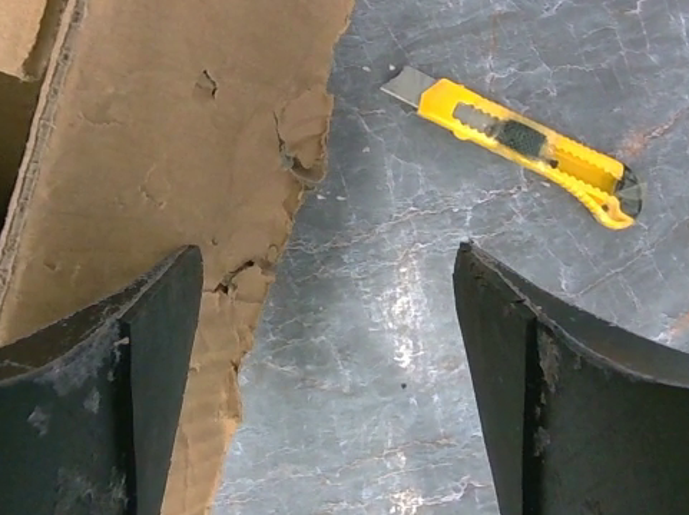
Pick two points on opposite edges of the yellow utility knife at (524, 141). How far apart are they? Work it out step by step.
Real span: about 14.2 cm
Opposite edges: (404, 69), (639, 210)
Span in pixels = sqrt((639 - 404)^2 + (210 - 69)^2) = 274 px
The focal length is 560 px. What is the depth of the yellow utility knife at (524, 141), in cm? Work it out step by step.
Depth = focal length * real span / span in pixels = 560 * 14.2 / 274 = 29.0 cm
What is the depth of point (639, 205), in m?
0.289
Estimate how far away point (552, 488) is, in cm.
8.7
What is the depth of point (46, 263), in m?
0.114
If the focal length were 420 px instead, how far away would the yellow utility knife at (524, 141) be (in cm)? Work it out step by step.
Depth = focal length * real span / span in pixels = 420 * 14.2 / 274 = 21.8 cm
